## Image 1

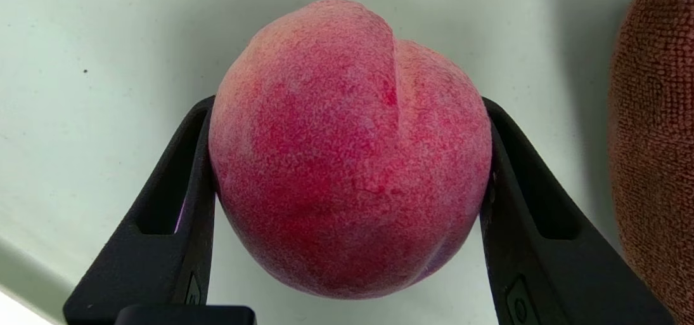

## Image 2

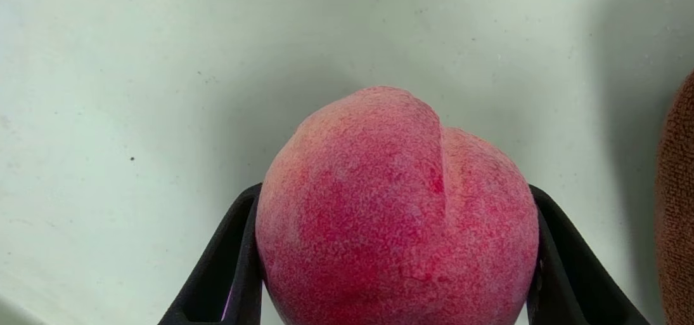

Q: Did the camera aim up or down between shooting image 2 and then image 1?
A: down
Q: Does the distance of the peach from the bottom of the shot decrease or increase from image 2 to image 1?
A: increase
